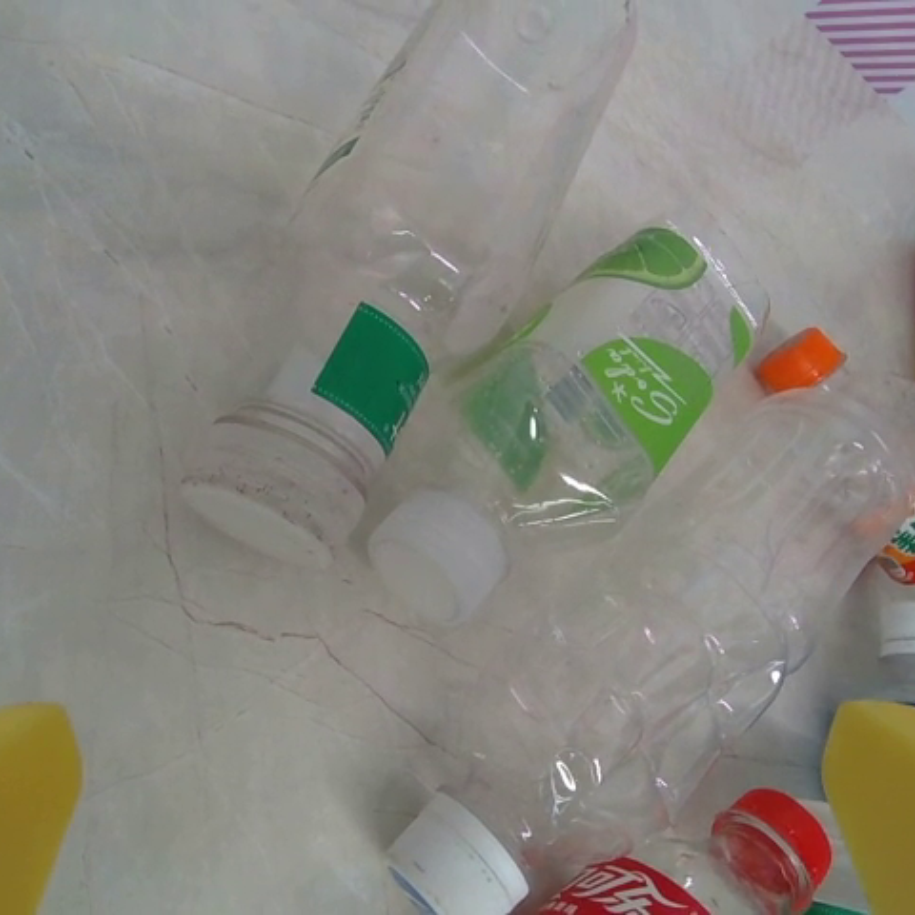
Which of these two is farther away from the gripper's fingertips: the red-cap bottle at <761, 847> or the green-square bottle at <401, 286>? The red-cap bottle
Look at the green-label bottle at <628, 372>: is the green-square bottle at <401, 286> to its left or its right in the photo? Left
If the gripper travels 10 centimeters the way it's pointing, do its fingertips stop short of the point level with the green-label bottle at <628, 372>? True or false? True
